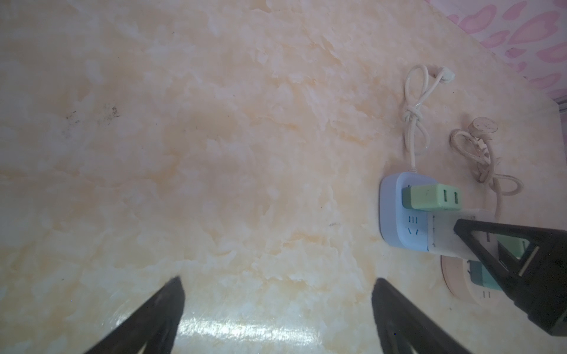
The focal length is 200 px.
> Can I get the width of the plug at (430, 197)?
28 mm or so.
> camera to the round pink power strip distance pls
Estimated at 281 mm.
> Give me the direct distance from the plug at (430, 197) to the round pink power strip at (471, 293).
Approximately 174 mm.
